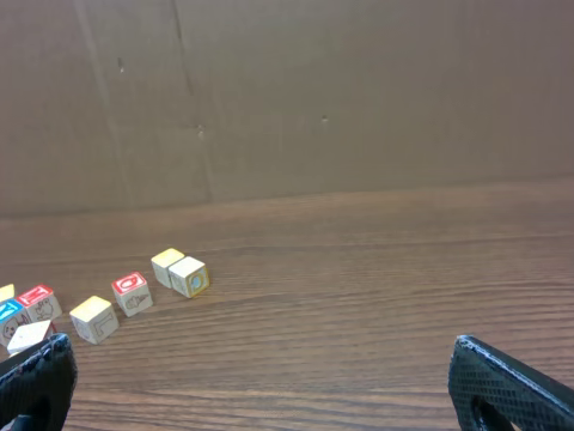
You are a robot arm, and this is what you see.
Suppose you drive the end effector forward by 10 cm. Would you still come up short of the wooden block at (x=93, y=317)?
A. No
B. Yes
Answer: B
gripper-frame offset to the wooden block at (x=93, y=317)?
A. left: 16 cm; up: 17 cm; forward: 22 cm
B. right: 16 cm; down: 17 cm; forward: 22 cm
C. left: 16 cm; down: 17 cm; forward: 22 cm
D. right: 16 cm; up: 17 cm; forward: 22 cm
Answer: C
